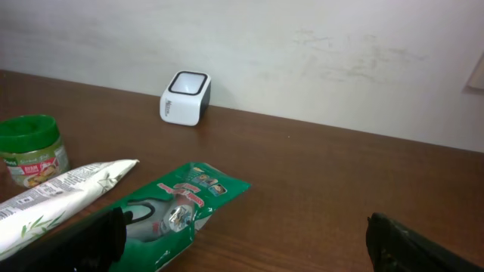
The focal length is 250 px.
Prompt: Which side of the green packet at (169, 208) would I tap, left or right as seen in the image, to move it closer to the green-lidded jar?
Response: Right

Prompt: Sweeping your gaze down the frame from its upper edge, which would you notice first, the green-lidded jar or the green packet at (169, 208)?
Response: The green-lidded jar

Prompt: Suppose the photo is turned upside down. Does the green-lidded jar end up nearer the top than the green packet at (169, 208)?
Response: No

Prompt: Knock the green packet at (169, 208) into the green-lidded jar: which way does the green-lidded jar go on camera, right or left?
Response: Left

